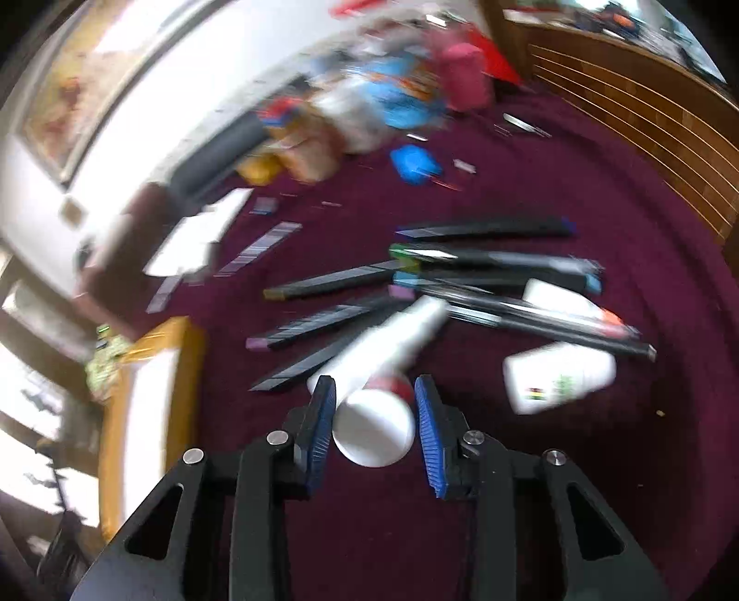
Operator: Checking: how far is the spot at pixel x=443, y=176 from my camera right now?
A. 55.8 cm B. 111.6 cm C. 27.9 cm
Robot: C. 27.9 cm
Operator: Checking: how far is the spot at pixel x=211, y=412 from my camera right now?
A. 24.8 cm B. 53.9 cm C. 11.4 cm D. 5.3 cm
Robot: A. 24.8 cm
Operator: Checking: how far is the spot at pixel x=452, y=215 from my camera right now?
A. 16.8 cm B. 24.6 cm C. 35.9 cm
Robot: B. 24.6 cm
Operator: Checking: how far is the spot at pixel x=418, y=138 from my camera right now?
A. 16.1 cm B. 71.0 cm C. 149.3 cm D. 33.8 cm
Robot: D. 33.8 cm
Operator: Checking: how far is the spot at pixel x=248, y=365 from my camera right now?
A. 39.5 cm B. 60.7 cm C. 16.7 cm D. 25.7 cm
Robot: D. 25.7 cm
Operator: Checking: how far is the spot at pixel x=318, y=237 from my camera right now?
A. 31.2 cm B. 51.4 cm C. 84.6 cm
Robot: A. 31.2 cm
